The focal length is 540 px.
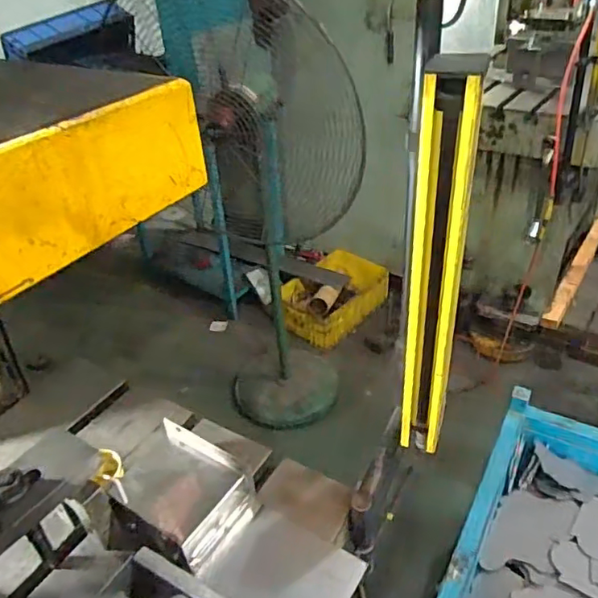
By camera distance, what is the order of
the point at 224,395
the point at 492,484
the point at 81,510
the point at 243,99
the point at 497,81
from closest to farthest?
the point at 81,510 < the point at 492,484 < the point at 243,99 < the point at 497,81 < the point at 224,395

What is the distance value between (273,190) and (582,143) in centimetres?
132.4

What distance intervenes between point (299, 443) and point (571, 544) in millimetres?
951

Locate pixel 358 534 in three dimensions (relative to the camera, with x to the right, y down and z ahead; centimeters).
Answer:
(8.0, 31.6, 73.0)

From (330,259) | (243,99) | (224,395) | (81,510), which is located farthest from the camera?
(330,259)

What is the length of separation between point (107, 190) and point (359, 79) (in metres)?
2.274

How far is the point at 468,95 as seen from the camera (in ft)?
1.541

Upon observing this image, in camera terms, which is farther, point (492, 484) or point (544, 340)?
point (544, 340)

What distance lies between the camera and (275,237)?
2677mm

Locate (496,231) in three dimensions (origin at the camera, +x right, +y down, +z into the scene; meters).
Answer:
(0.820, -0.281, 2.230)

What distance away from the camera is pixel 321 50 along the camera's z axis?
2.362 meters

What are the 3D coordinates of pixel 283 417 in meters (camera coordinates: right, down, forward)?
(-0.061, 0.483, 2.222)

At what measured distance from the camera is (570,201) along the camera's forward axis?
1.938 m

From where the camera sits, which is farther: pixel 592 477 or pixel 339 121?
pixel 339 121

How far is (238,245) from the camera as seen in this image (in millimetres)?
2700

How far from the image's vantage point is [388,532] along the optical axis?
1.700 m

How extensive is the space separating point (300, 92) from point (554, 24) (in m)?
1.071

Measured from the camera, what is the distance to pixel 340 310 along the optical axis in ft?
8.184

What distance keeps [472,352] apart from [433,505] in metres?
0.808

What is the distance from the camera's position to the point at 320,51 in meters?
2.362

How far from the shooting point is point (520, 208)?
6.956ft

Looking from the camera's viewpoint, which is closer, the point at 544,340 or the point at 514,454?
the point at 514,454

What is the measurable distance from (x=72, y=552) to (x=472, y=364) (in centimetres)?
189.8
